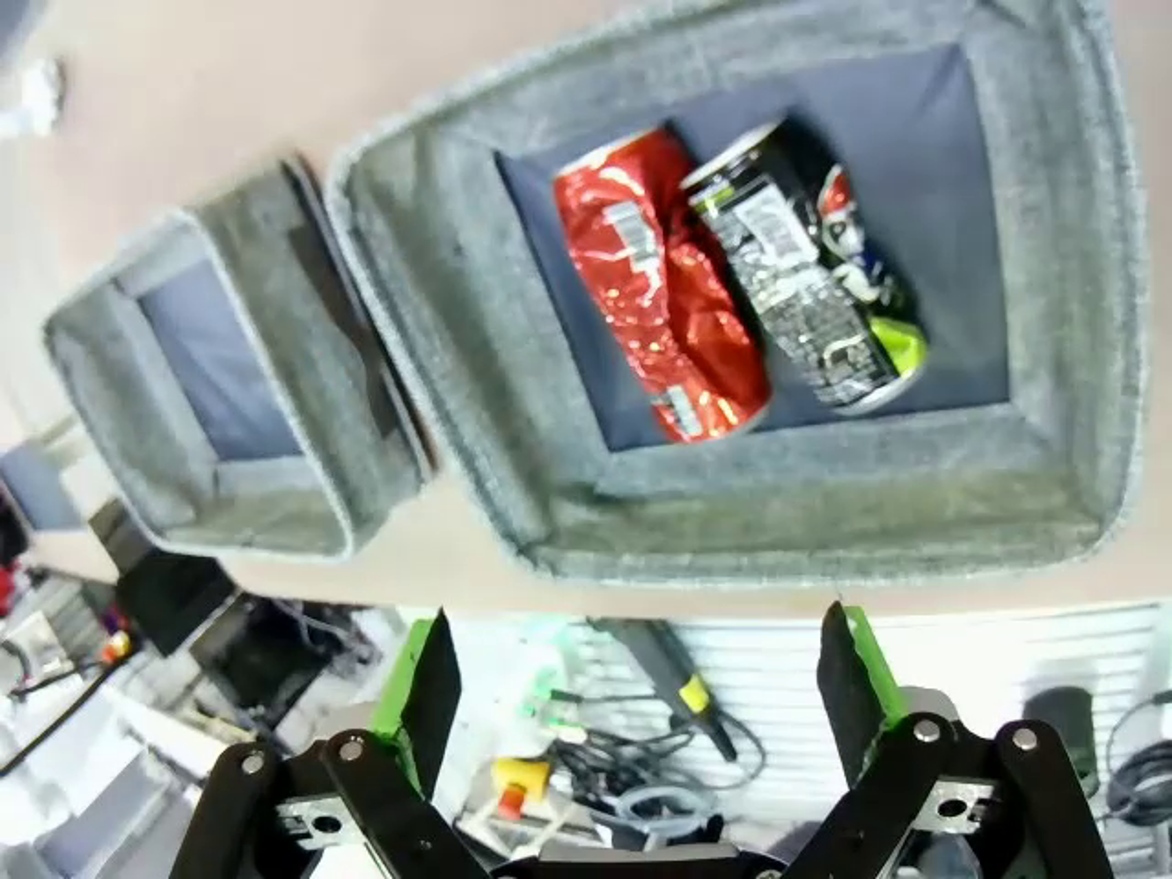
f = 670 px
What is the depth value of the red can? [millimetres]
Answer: 246
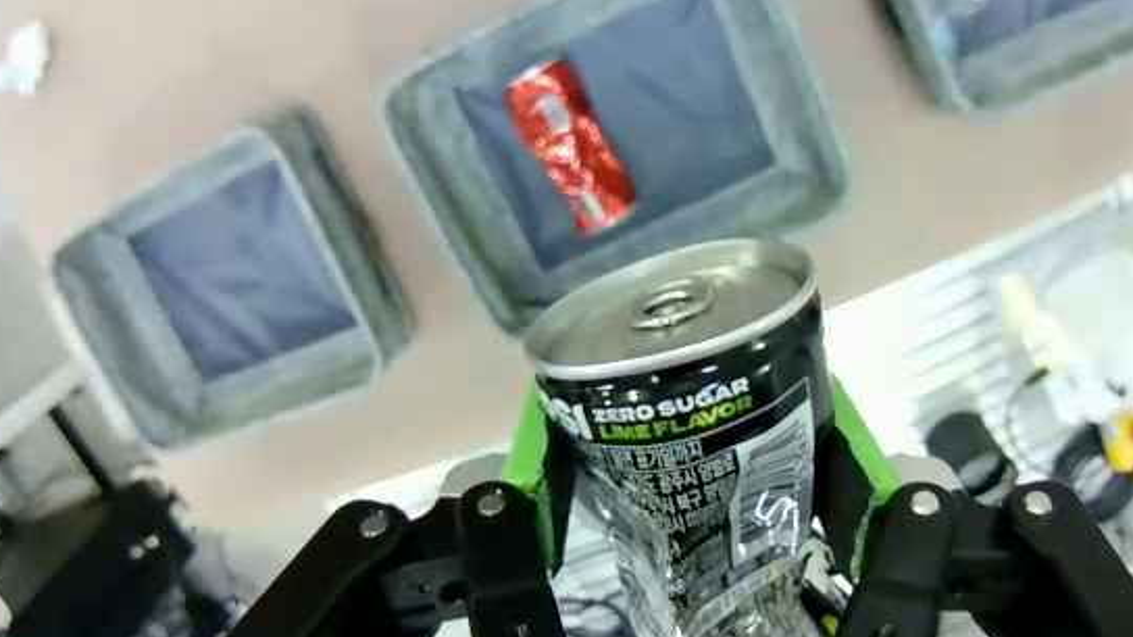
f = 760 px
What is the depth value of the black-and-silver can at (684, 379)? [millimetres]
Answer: 105
